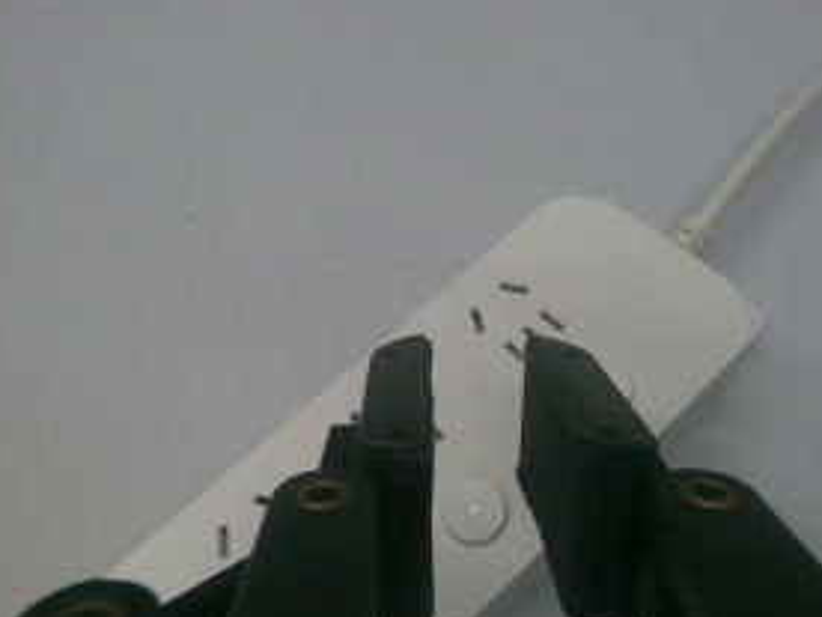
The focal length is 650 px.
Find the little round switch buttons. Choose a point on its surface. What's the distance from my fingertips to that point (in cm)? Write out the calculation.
Where the fingertips would meet: pixel (455, 386), depth: about 11.2 cm
Little round switch buttons: pixel (475, 514), depth: about 14.7 cm
Forward = object depth - fingertip depth = 14.7 - 11.2 = 3.5 cm
Right of the fingertips: about 0.7 cm
Down from the fingertips: about 3.1 cm
Distance = sqrt(forward^2 + right^2 + down^2) = sqrt(3.5^2 + 0.7^2 + 3.1^2) = 4.7 cm
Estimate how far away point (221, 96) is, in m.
0.275
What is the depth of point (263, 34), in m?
0.290
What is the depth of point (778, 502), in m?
0.167
